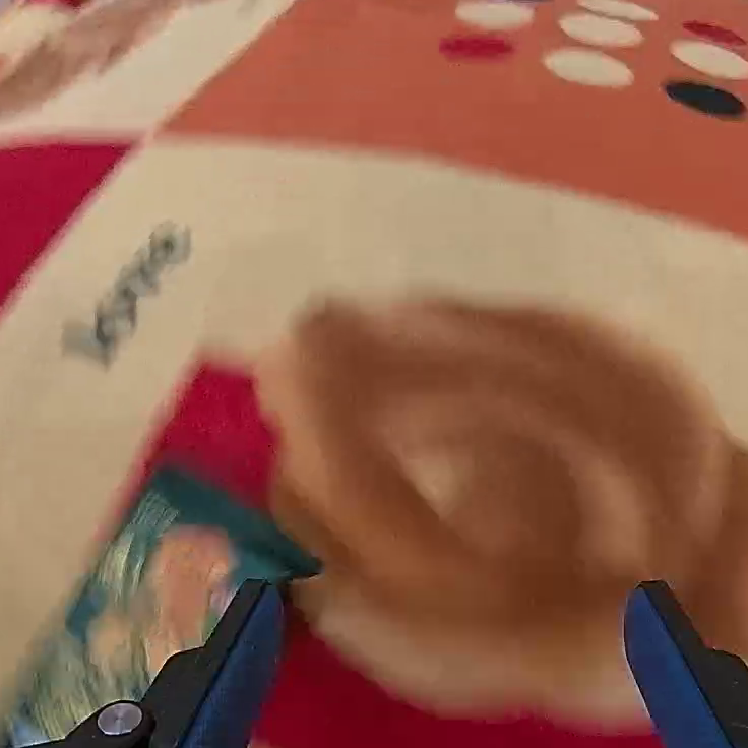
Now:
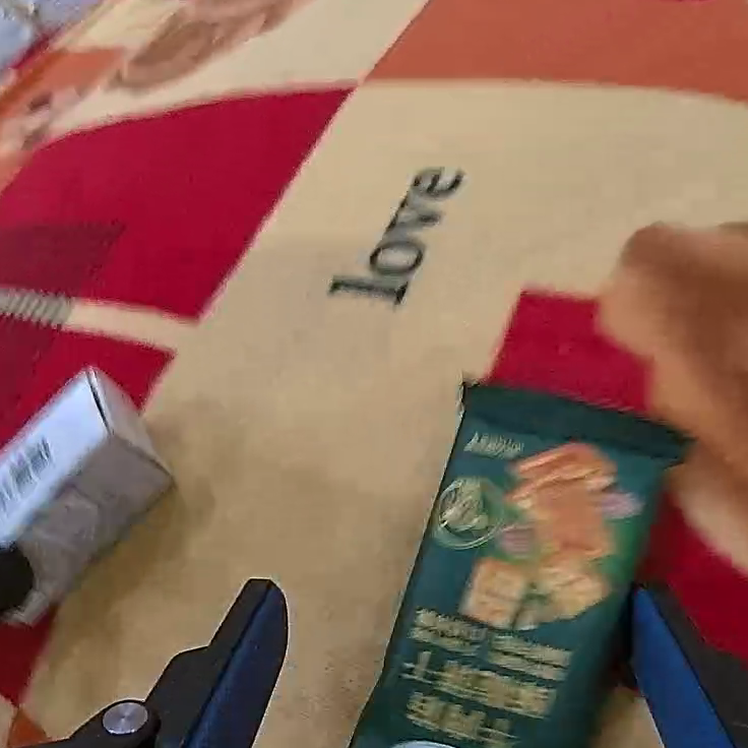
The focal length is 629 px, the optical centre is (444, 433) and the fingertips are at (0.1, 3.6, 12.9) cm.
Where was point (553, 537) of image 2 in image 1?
[166, 607]
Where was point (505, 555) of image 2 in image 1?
[126, 619]
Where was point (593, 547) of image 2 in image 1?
[193, 621]
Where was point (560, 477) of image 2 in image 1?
[185, 546]
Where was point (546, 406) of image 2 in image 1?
[192, 473]
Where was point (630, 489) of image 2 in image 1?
[242, 563]
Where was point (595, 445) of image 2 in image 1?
[221, 517]
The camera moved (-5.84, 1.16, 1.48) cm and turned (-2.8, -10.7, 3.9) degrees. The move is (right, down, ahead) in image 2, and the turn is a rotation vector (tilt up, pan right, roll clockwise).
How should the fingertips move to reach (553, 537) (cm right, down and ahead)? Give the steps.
In image 1: (166, 607)
Lens distortion: too large to triangulate
Estimated depth ≈ 11.7 cm
Right of the camera = (x - centre x) × depth / focal length = (553 - 444) × 11.7 / 629 = 2.0 cm
Down from the camera = (y - centre y) × depth / focal length = (537 - 433) × 11.7 / 629 = 1.9 cm
From the fingertips = (right, down, depth) - fingertips = (2.0, 1.9, 11.7) - (0.1, 3.6, 12.9) = (1.9, -1.7, -1.2) cm
Would the fingertips close on that exact spot? no
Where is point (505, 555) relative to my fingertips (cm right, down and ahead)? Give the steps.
In image 1: (126, 619)
Lens distortion: too large to triangulate
Estimated depth ≈ 11.8 cm
Right of the camera = (x - centre x) × depth / focal length = (505 - 444) × 11.8 / 629 = 1.1 cm
Down from the camera = (y - centre y) × depth / focal length = (555 - 433) × 11.8 / 629 = 2.3 cm
From the fingertips = (right, down, depth) - fingertips = (1.1, 2.3, 11.8) - (0.1, 3.6, 12.9) = (1.0, -1.3, -1.1) cm
Would the fingertips close on that exact spot? maybe
